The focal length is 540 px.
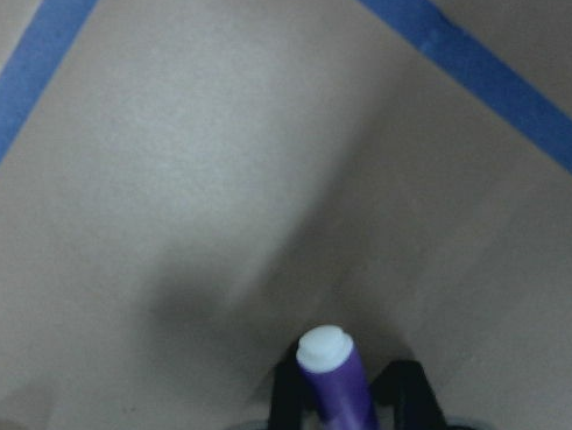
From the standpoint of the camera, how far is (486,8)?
0.399ft

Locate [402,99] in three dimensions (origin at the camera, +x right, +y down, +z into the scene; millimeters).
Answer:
(28, -28, 129)

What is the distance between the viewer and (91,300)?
14.7cm

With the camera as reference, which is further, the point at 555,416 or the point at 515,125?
the point at 555,416

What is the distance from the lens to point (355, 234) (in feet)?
0.459

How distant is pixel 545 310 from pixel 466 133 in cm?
5.6

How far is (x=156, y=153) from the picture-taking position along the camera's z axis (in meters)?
0.134

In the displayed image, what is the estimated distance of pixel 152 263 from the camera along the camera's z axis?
0.470ft

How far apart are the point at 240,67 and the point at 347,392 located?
3.37 inches

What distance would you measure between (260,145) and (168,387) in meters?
0.075

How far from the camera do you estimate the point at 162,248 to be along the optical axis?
0.142 metres

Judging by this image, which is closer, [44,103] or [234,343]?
[44,103]

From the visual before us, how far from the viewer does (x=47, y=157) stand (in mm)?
134

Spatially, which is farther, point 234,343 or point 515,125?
point 234,343

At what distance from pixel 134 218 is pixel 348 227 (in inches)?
2.16

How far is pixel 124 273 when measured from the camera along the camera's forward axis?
14.4 cm

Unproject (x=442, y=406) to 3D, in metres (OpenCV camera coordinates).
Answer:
(0.045, 0.055, 0.157)

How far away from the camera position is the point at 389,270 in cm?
14.3

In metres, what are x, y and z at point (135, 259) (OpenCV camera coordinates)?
(-0.039, 0.011, 0.143)

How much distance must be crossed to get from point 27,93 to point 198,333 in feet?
0.244

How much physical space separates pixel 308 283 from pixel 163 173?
4.7cm
